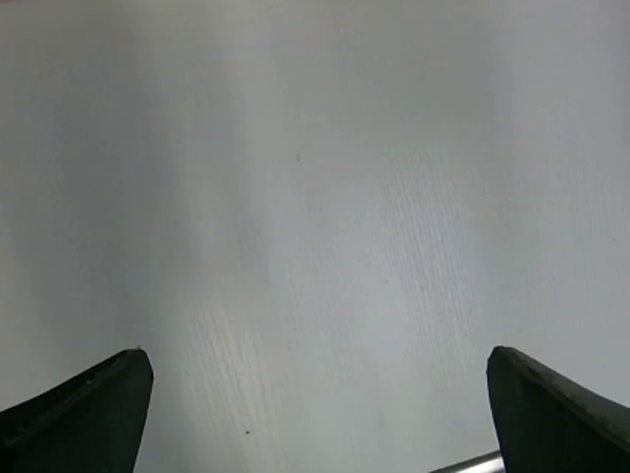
[INFO] the spot at (x=269, y=399) depth value: 44.5 cm
[INFO] the spot at (x=280, y=94) depth value: 44.0 cm
[INFO] the spot at (x=328, y=249) depth value: 45.2 cm
[INFO] the spot at (x=623, y=443) depth value: 8.7 cm
